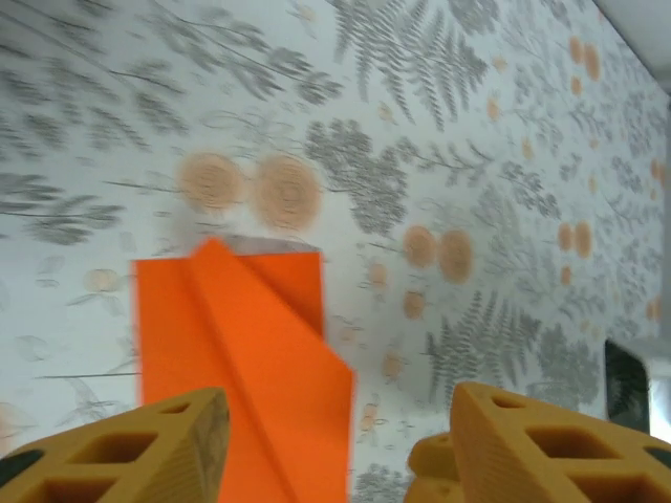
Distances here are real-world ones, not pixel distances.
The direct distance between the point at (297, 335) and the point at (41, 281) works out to 107 mm.
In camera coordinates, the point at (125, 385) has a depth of 173 mm.
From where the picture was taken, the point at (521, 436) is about 66 mm away.
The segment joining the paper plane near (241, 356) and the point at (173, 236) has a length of 63 mm.
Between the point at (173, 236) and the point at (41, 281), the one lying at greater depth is the point at (173, 236).
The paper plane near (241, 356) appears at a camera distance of 189 mm.
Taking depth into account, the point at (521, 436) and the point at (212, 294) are 145 mm apart.
